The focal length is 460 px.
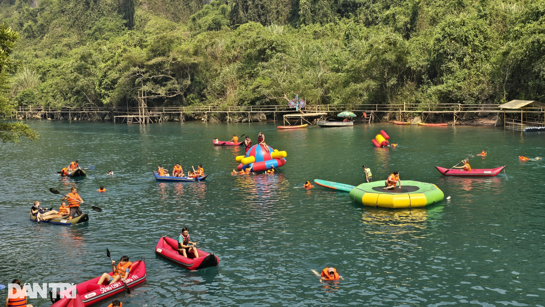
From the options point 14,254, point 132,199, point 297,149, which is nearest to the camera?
point 14,254

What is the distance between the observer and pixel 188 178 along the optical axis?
33156 mm

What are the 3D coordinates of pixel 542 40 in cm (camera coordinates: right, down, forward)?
(2907, -1216, 4953)

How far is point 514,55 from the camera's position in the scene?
55.2 meters

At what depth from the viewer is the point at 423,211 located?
24375mm

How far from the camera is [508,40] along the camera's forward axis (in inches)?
2376

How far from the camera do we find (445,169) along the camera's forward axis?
105ft

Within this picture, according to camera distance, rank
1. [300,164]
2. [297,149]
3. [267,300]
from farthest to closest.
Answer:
[297,149] > [300,164] > [267,300]

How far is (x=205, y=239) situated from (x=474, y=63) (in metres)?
55.0

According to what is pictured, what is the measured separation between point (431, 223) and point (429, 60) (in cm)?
5152

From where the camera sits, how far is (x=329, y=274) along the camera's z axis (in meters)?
16.7

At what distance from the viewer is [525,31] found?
174 feet

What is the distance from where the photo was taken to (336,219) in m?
23.5

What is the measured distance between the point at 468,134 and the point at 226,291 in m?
43.9

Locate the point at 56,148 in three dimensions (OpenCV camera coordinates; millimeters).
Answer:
(-25170, -546, 53656)

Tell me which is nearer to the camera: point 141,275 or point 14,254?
point 141,275

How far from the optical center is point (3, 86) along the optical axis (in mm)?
34562

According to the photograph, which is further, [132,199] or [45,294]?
[132,199]

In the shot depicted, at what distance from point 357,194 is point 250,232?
7.30 meters

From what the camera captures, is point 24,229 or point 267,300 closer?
point 267,300

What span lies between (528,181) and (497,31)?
141 feet

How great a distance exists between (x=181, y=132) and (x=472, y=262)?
56056mm

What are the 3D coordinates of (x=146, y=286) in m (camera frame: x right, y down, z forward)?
(-4.60, 4.85, 16.80)
